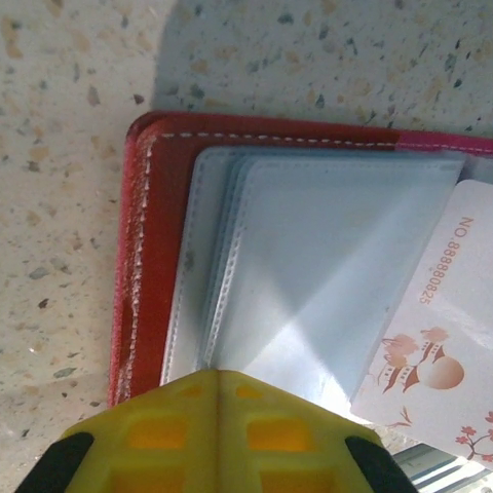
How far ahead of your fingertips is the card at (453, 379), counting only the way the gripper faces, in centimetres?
About 1.9 centimetres, forward only.
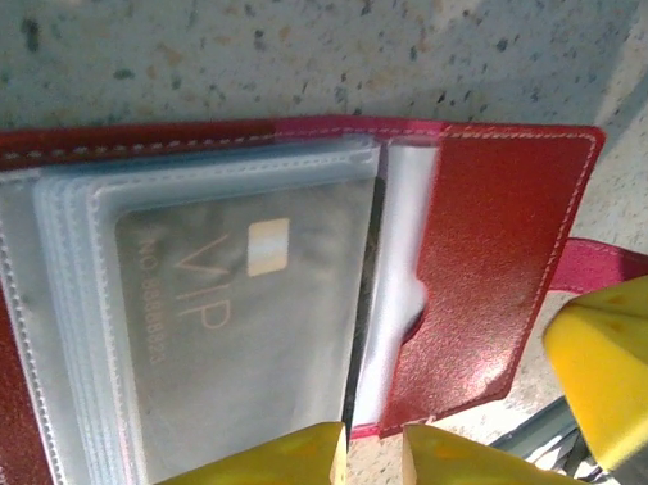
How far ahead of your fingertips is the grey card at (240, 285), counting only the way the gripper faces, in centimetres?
About 1.5 centimetres, forward only.
